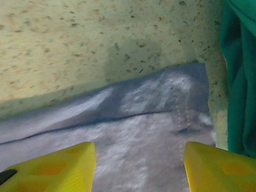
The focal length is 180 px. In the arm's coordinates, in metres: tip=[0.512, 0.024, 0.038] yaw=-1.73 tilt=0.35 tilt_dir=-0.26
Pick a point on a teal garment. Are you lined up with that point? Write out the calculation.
Teal garment: pixel (251, 64)
Going straight down, the gripper lands at: (138, 135)
Gap right in the image ≈ 0.052 m
Gap up in the image ≈ 0.045 m
Image right, in the arm's axes = (cos(yaw), sin(yaw)) = (cos(-1.73), sin(-1.73)) = (-0.159, -0.987)
Image up, in the arm's axes = (-sin(yaw), cos(yaw)) = (0.987, -0.159)
Move = gap right · image right + gap up · image up = 0.052 · (-0.159, -0.987) + 0.045 · (0.987, -0.159) = (0.036, -0.058) m
Goal = tip + move = (0.512, 0.024) + (0.036, -0.058) = (0.548, -0.034) m
Length of the move = √(0.036² + (-0.058)²) = 0.068 m
Lined up (within 0.02 m)? 0.068 ≥ 0.02, so no
